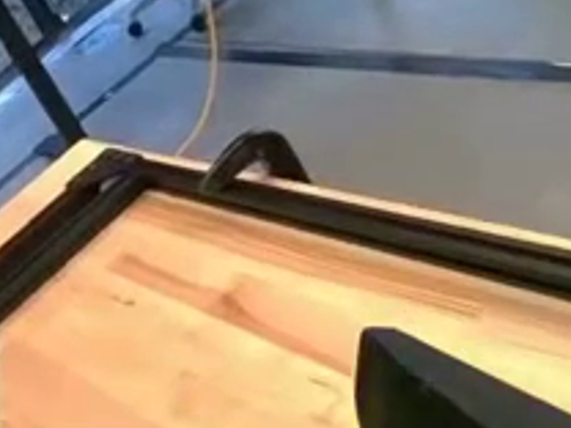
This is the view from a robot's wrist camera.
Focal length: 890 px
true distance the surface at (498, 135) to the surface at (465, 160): 0.1 metres
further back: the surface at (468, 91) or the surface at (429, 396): the surface at (468, 91)
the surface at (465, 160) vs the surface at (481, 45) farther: the surface at (481, 45)
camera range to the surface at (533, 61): 2.6 metres
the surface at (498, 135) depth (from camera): 2.4 metres
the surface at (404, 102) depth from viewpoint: 2.7 metres
